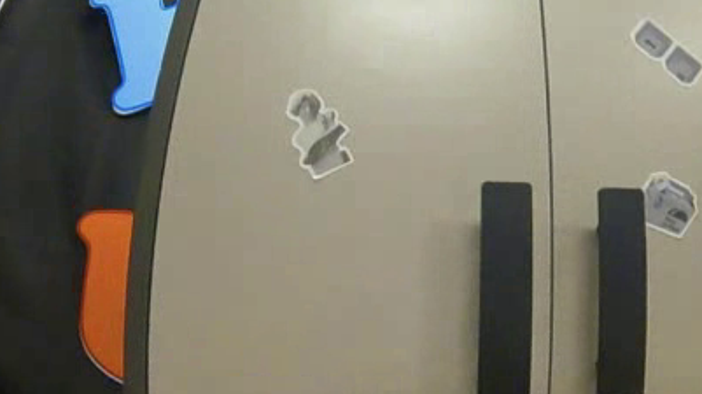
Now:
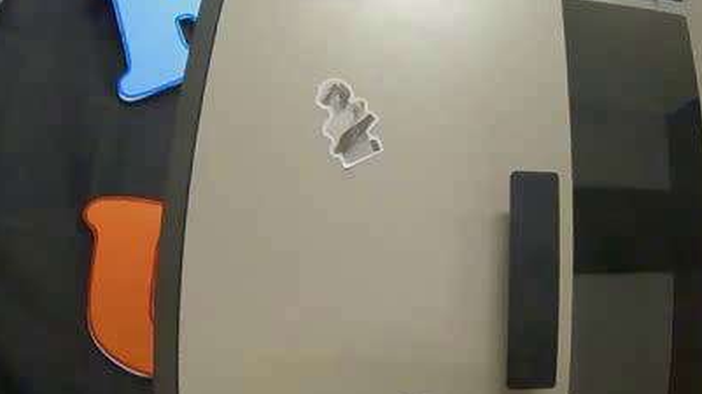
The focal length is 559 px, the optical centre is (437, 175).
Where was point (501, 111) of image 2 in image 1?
[475, 120]
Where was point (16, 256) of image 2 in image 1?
[10, 267]
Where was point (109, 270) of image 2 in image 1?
[99, 283]
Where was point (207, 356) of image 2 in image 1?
[180, 368]
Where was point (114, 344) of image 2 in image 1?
[103, 355]
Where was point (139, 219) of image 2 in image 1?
[120, 231]
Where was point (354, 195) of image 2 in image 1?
[323, 206]
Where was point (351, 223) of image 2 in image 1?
[319, 235]
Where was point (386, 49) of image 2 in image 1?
[357, 59]
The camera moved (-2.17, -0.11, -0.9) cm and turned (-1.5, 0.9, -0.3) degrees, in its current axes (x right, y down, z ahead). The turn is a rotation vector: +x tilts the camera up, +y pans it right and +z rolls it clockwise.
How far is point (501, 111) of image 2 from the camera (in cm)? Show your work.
In image 1: (475, 120)
Lens distortion: too large to triangulate
Depth by eye ≈ 34.2 cm
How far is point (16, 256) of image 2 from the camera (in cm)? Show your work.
In image 1: (10, 267)
Lens distortion: too large to triangulate
Depth by eye ≈ 59.5 cm
